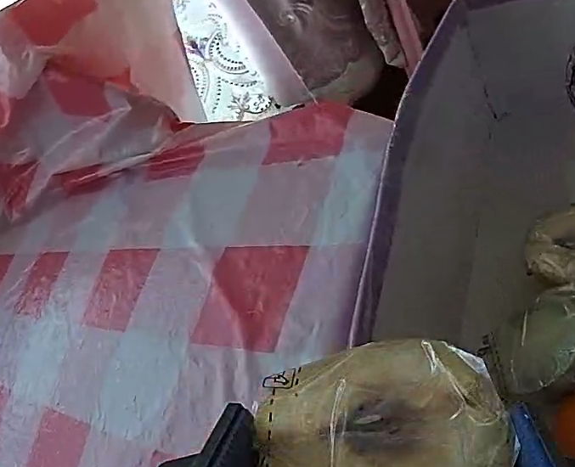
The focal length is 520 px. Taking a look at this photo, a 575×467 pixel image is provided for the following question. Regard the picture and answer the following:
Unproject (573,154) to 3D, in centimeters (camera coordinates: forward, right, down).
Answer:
(33.0, 20.0, -6.0)

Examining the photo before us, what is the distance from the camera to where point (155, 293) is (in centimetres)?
29.5

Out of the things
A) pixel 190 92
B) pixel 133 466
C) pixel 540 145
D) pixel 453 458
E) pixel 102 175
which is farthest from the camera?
pixel 190 92

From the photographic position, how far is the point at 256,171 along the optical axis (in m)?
0.31

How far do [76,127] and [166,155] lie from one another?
0.286 ft

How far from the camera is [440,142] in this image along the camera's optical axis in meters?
0.30

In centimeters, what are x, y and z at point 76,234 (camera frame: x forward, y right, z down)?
(39.0, -16.7, -0.2)

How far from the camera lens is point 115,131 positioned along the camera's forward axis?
36.3cm

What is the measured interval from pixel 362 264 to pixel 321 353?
1.72 inches

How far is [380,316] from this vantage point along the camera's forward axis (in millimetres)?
220

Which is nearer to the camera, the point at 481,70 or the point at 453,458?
the point at 453,458

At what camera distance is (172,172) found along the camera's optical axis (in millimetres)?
359

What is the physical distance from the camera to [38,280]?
388 mm

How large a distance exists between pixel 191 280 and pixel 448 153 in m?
0.17

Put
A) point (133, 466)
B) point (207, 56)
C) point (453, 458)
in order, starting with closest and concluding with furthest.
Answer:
point (453, 458)
point (133, 466)
point (207, 56)

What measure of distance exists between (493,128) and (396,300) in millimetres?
216

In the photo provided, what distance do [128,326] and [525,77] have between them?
0.32 m

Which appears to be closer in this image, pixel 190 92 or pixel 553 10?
pixel 553 10

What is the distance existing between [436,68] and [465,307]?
0.489ft

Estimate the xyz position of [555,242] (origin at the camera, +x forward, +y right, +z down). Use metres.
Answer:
(0.271, 0.152, 0.003)

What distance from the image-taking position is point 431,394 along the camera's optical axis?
11.7cm

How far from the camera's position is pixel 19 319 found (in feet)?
1.23

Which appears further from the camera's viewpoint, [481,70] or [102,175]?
[102,175]
